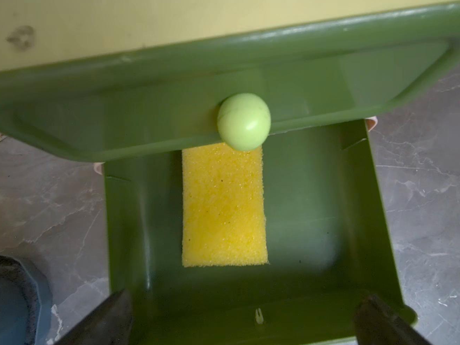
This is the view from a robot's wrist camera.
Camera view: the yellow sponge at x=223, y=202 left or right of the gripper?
left
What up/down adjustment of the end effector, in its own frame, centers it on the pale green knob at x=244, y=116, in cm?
up 6.5 centimeters
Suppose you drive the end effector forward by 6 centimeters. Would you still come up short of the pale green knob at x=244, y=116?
no
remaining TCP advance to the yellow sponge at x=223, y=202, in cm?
9.7 centimeters
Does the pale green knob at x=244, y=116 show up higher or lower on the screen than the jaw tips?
higher
